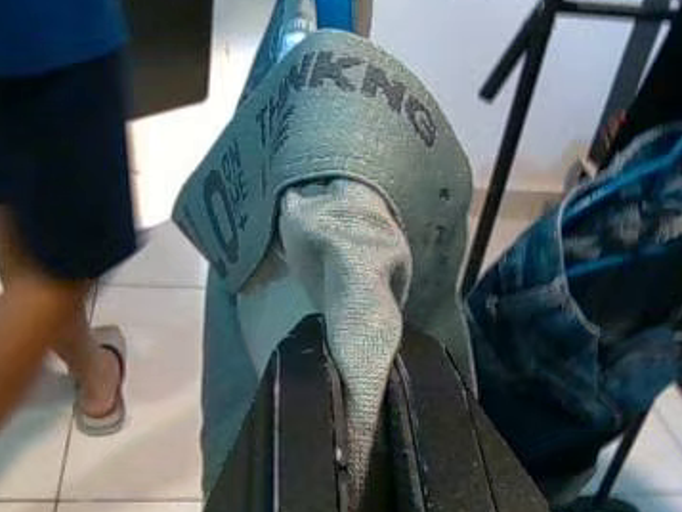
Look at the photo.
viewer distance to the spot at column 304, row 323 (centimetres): 9
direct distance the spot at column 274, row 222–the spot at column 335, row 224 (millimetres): 20
